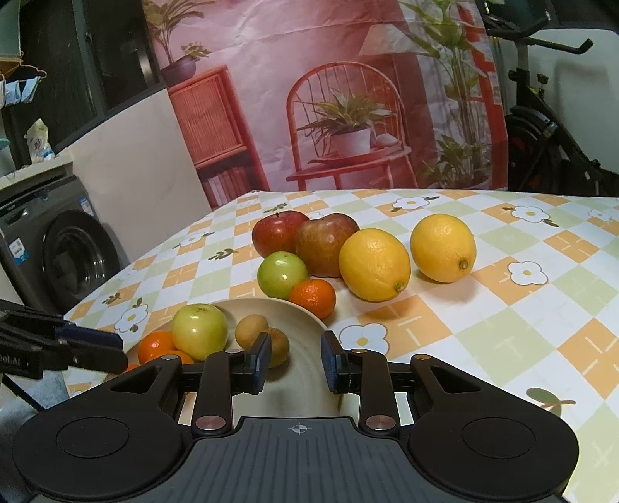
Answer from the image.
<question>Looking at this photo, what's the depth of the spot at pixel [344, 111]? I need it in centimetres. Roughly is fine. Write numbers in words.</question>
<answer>Eighty-five centimetres</answer>
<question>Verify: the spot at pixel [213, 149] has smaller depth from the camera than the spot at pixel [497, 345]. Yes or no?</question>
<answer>No</answer>
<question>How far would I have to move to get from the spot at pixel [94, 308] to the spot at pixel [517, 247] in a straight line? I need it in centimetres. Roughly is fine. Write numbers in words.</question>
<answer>Sixty centimetres</answer>
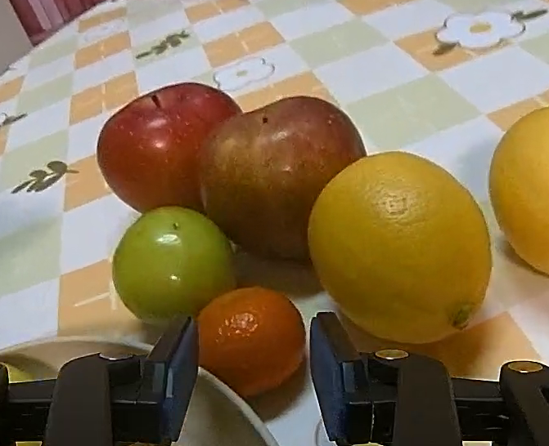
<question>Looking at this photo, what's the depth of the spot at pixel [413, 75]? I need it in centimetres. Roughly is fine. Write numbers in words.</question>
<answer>Thirty-three centimetres</answer>
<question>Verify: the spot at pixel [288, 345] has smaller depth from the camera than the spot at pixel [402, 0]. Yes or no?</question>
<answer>Yes</answer>
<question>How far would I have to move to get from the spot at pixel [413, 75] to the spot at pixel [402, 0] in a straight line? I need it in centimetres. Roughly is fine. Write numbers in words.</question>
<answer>Twelve centimetres</answer>
